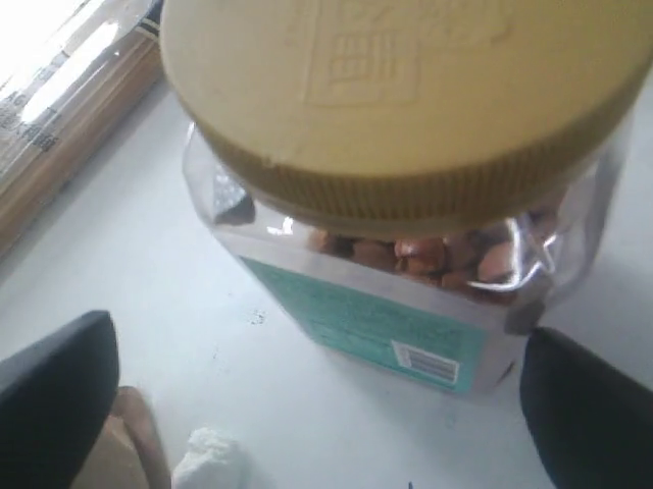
closest to cam between point (138, 405) and point (593, 432)? -> point (593, 432)
closest to cam between point (130, 305) and point (264, 394)? -> point (264, 394)
closest to cam between point (462, 475) and point (203, 421)? -> point (462, 475)
From the camera, how far is point (599, 268), in inches? Digits only. -> 8.5
Between point (138, 405) and point (203, 421), what's the distance, in inches? Digits only. -> 1.2
